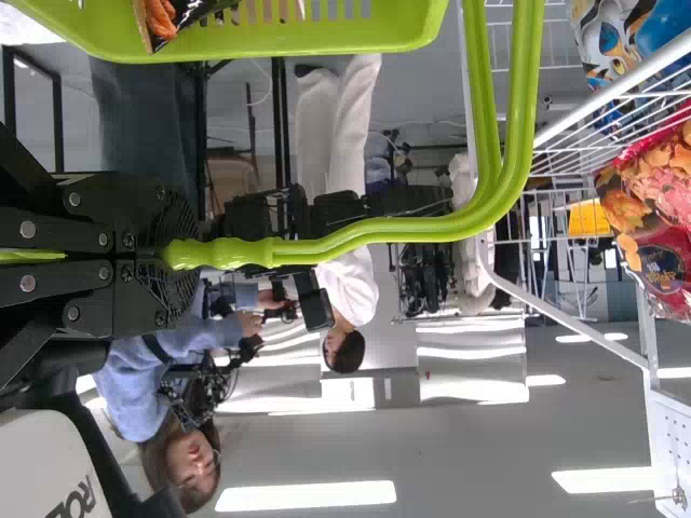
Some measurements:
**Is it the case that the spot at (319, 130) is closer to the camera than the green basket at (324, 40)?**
No

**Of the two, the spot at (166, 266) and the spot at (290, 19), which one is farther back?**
The spot at (290, 19)

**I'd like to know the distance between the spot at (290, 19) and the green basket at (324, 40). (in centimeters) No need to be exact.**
4 centimetres

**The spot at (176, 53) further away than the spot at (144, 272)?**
Yes

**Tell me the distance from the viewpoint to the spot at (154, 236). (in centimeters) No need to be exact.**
17 centimetres

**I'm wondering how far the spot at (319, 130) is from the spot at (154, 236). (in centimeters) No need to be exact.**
165 centimetres

